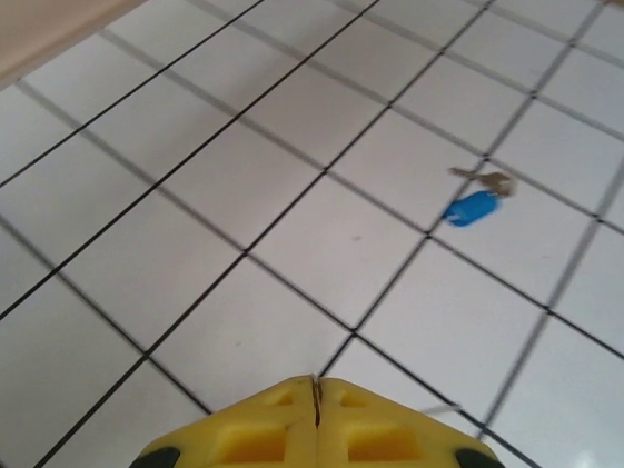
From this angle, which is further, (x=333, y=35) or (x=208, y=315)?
(x=333, y=35)

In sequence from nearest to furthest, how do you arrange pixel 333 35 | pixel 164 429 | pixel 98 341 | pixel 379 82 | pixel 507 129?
1. pixel 164 429
2. pixel 98 341
3. pixel 507 129
4. pixel 379 82
5. pixel 333 35

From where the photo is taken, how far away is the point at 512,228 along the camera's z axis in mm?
349

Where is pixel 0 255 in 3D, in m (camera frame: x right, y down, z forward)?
(-0.235, 0.016, 0.326)

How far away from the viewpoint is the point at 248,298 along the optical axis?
0.31m

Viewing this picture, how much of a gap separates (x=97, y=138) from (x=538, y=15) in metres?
0.48

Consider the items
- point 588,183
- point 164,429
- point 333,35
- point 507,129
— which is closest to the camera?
point 164,429

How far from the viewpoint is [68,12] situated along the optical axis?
0.46 meters

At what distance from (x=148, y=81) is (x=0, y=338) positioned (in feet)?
0.85

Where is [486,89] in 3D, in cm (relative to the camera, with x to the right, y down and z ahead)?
(16.9, -14.0, 42.7)

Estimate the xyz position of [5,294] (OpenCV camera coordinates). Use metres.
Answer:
(-0.221, 0.043, 0.311)

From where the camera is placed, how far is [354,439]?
2.76 inches

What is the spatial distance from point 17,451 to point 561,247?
1.313ft

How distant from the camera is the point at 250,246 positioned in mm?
335

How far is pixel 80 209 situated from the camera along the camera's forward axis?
34.8 cm

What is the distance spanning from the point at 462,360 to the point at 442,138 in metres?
0.20

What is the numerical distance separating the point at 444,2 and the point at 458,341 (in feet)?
1.28

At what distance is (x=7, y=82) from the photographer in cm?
42.0

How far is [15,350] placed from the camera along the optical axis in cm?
29.1

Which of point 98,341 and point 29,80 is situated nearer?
point 98,341

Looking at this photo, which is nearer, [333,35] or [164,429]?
[164,429]

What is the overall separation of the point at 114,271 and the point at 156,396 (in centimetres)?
9.9

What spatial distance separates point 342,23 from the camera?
0.47 m
